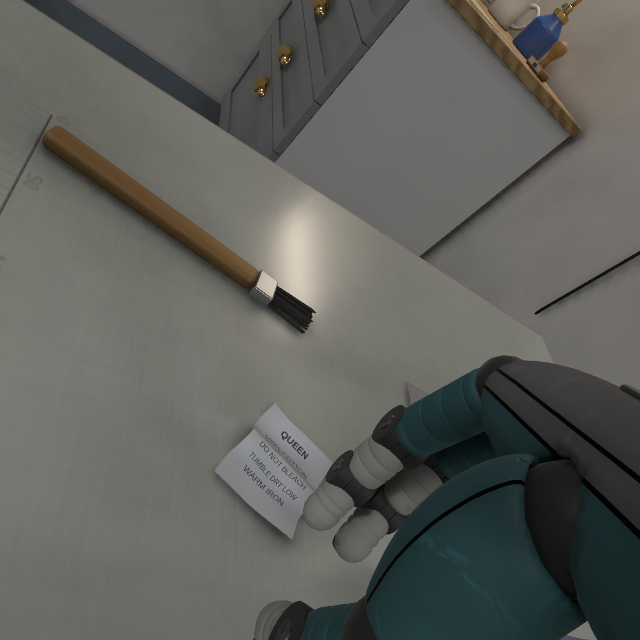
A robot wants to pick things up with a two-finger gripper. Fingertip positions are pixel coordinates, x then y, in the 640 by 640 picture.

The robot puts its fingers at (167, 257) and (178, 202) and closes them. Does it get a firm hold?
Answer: Yes

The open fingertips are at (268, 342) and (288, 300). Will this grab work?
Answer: No

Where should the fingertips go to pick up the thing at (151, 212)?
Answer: [[178, 260], [201, 225]]

